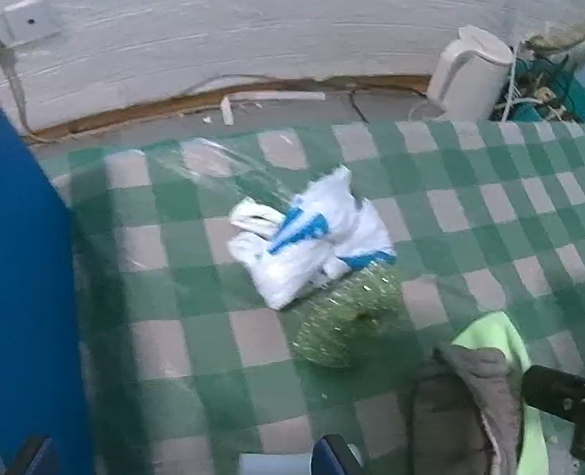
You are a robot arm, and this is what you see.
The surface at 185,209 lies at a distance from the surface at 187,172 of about 3.1 cm.
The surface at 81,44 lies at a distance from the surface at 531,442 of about 84.3 cm.
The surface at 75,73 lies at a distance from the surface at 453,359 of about 80.9 cm.
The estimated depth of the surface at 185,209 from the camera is 28.5 cm.
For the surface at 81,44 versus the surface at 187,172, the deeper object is the surface at 81,44.
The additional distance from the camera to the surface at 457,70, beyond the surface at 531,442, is 58.0 cm.
